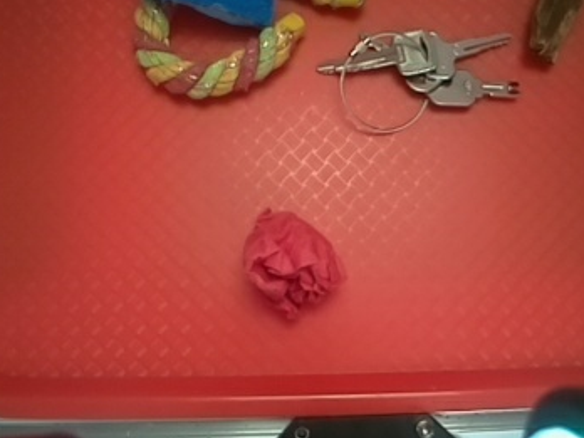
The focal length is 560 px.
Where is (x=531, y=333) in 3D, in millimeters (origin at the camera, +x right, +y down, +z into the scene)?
(124, 58, 276)

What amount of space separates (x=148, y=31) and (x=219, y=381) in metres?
0.180

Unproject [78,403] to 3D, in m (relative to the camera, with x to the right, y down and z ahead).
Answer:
(-0.106, 0.090, 0.268)

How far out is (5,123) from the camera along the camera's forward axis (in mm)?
301

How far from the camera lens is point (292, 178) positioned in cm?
29.1

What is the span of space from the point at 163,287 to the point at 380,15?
0.603ft

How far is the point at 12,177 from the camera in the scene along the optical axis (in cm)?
29.7

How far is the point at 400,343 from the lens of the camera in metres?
0.277

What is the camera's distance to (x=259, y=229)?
10.21 inches

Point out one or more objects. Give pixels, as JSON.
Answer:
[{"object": "braided rope ring", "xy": [217, 79]}]

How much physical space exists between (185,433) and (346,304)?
106mm

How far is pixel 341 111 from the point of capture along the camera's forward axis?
0.970 feet

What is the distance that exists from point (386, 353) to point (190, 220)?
122 mm

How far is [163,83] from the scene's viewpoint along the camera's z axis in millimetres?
289

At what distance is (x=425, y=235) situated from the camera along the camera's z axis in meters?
0.285
